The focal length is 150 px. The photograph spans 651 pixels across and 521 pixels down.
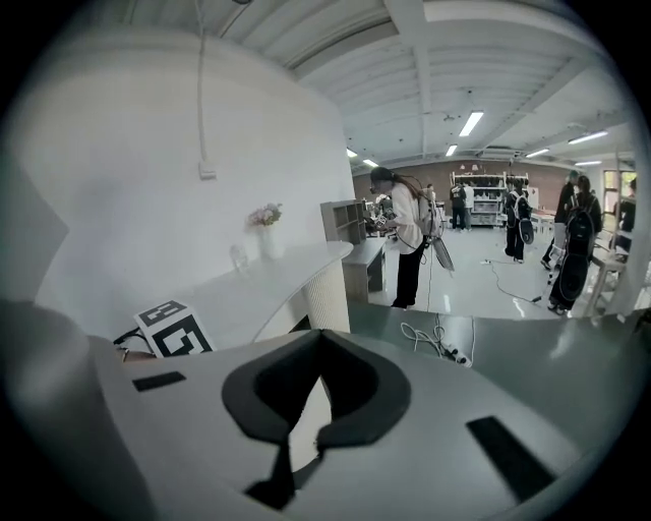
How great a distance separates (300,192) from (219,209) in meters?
0.701

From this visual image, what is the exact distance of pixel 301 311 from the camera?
4.197ft

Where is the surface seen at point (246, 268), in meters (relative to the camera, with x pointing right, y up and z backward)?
(-0.444, -0.062, -0.823)

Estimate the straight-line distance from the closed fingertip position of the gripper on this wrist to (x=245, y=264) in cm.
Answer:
85.7

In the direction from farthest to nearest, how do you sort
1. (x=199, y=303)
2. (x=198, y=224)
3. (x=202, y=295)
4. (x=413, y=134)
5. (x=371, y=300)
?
(x=413, y=134) → (x=371, y=300) → (x=198, y=224) → (x=202, y=295) → (x=199, y=303)

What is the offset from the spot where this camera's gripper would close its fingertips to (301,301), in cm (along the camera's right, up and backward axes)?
(-18.9, -32.8, -117.5)

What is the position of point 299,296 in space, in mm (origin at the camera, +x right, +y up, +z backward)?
(-209, -331, -1259)

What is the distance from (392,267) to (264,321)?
2.704 meters

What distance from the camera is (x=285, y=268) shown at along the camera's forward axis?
0.727 metres

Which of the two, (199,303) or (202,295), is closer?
(199,303)

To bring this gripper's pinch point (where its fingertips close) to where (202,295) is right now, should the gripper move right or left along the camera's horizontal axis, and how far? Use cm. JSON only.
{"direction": "left", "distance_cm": 51.9}

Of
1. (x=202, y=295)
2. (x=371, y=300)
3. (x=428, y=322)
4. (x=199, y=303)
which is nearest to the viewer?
(x=199, y=303)

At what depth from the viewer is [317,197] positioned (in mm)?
1451

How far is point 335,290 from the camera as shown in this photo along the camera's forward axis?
87.9cm

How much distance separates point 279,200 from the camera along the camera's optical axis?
3.529 ft

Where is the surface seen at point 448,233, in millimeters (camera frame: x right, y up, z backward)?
(3707, 710, -3871)

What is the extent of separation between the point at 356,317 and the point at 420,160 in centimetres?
582.1

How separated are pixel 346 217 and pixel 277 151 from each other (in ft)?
3.193

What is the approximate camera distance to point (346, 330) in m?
1.006

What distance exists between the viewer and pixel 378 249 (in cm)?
171.2

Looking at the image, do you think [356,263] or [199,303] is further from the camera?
[356,263]

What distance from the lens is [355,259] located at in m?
1.533

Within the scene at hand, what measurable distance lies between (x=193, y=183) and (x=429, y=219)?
1.672 meters

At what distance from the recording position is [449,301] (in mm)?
1562

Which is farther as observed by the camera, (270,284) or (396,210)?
(396,210)

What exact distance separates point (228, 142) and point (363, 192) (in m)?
5.202

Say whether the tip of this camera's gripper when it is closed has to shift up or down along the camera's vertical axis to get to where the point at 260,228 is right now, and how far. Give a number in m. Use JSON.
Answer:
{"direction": "up", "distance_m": 0.243}
